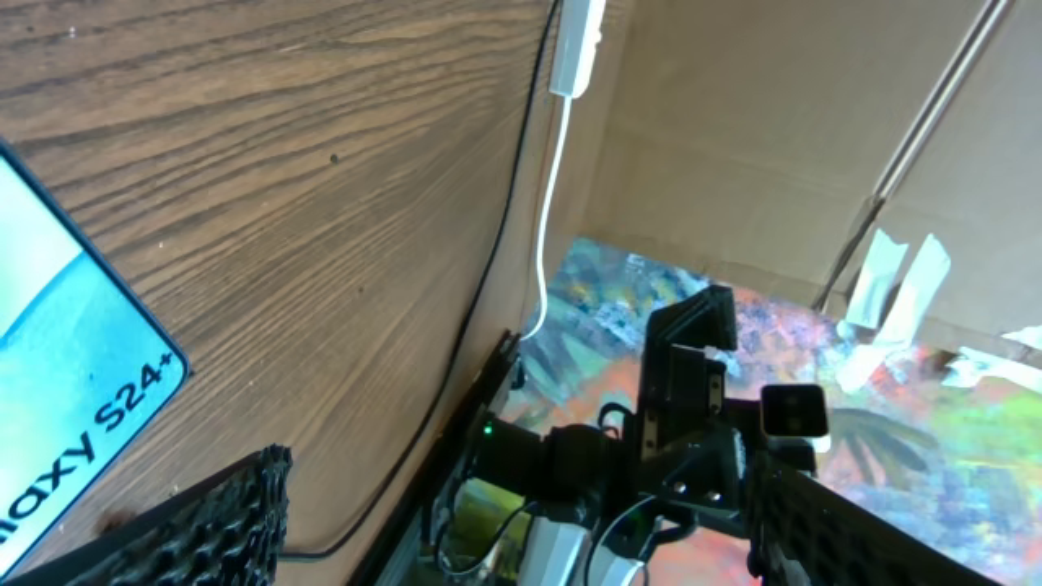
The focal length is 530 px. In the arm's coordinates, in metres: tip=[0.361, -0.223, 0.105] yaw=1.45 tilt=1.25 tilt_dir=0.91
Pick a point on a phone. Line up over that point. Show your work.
Phone: pixel (91, 358)
Where the gripper would land: (57, 293)
Error right in the picture ≈ -0.007 m (as if seen from straight overhead; perspective puts the point's pixel right of the landing spot)
Error up in the picture ≈ -0.020 m
Picture right, in the arm's axes = (cos(yaw), sin(yaw)) = (cos(1.45), sin(1.45)) = (0.121, 0.993)
Picture up, in the arm's axes = (-sin(yaw), cos(yaw)) = (-0.993, 0.121)
Move = error right × picture right + error up × picture up = -0.007 × (0.121, 0.993) + (-0.020) × (-0.993, 0.121) = (0.019, -0.009) m
Goal = tip + move = (0.361, -0.223) + (0.019, -0.009) = (0.380, -0.232) m
Distance to move = √(0.019² + (-0.009)²) = 0.021 m
Lined up already (within 0.02 m)? 0.021 ≥ 0.02, so no
